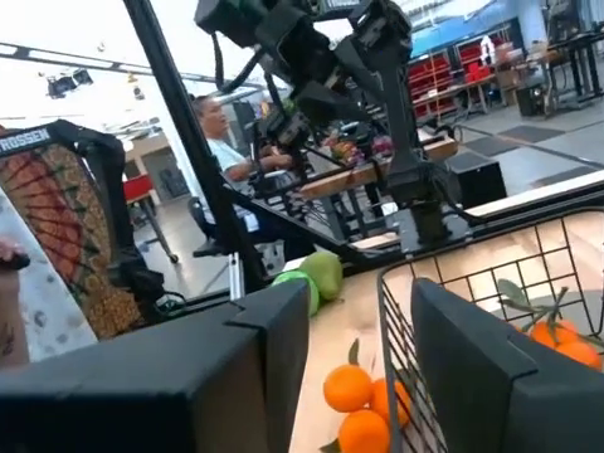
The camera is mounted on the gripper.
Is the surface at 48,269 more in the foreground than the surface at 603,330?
no

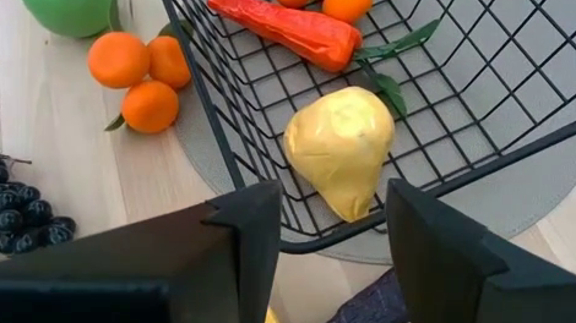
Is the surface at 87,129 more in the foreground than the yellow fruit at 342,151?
no

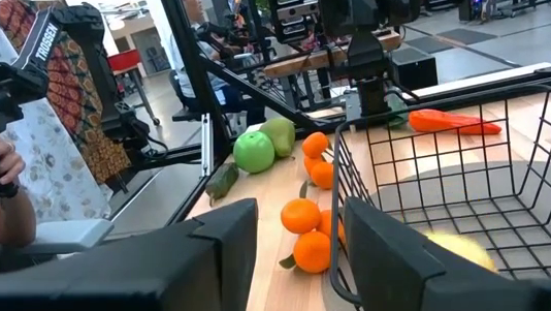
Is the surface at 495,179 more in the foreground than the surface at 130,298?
no

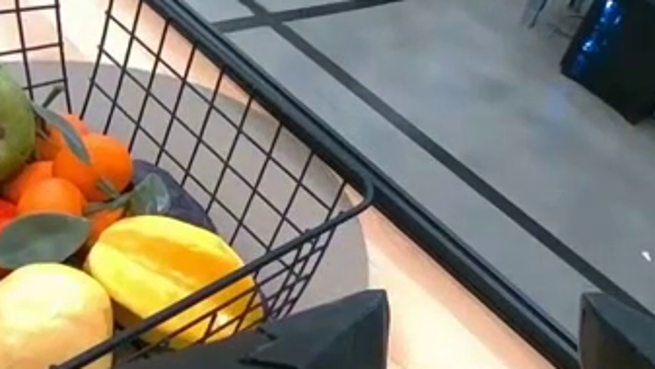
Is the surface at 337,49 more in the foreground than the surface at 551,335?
no

